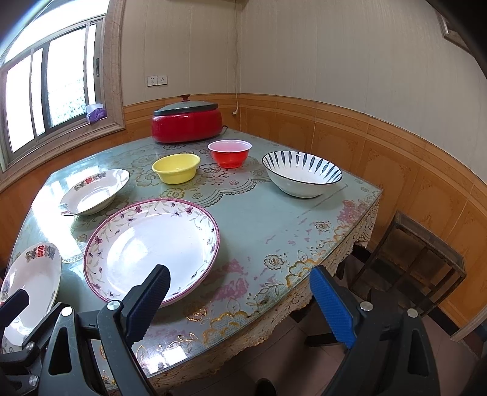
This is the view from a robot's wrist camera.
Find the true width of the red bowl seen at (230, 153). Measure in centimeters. roughly 9.6 centimeters
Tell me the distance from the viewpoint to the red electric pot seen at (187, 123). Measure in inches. roughly 25.5 inches
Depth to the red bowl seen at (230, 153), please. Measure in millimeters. roughly 447 millimeters
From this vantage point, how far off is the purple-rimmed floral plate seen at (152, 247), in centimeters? roughly 25.4 centimeters
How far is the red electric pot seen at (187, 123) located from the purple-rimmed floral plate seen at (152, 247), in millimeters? roughly 563 millimeters
